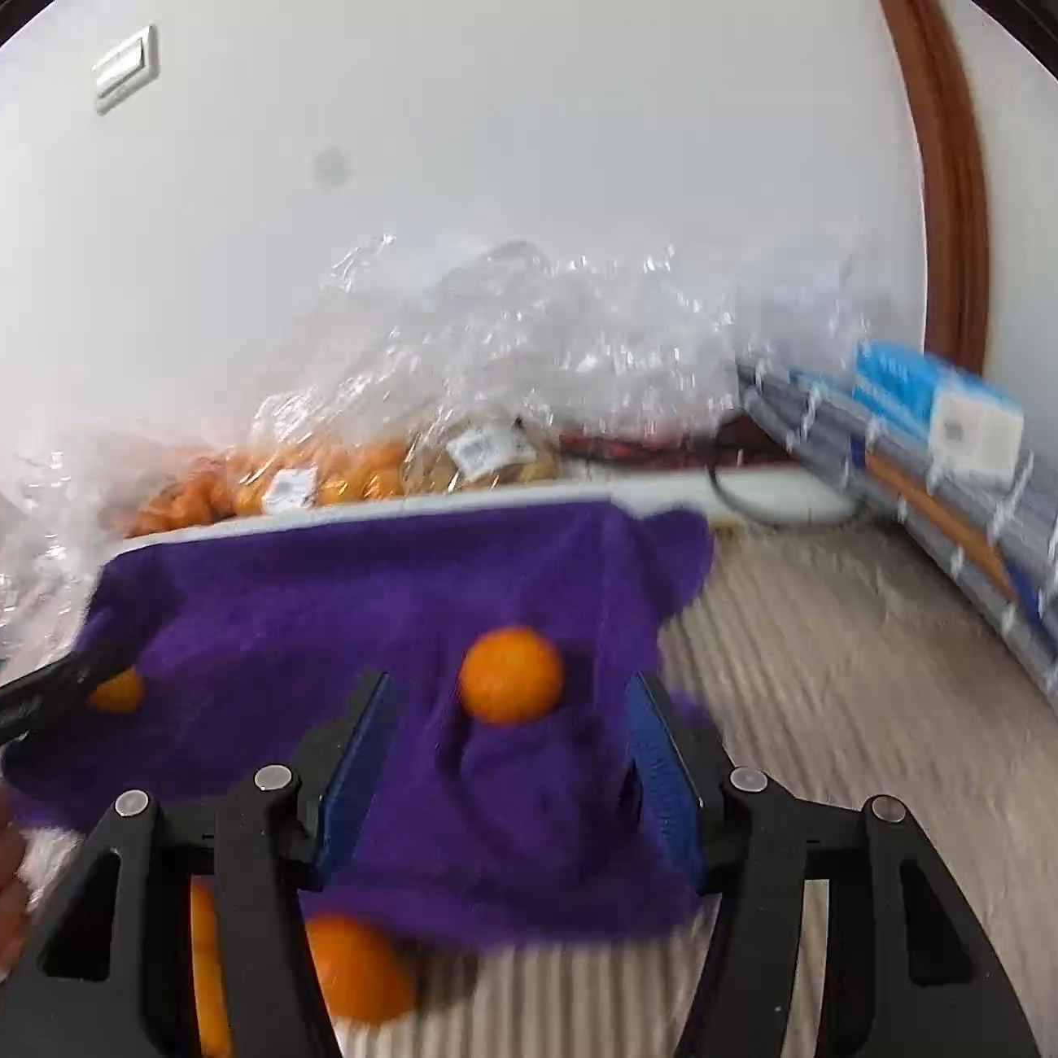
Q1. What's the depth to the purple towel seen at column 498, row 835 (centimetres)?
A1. approximately 15.7 centimetres

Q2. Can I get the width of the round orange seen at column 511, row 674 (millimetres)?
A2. approximately 41 millimetres

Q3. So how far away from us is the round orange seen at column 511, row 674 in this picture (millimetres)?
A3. approximately 186 millimetres

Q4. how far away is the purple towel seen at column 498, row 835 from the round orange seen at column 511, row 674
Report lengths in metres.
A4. approximately 0.061 metres

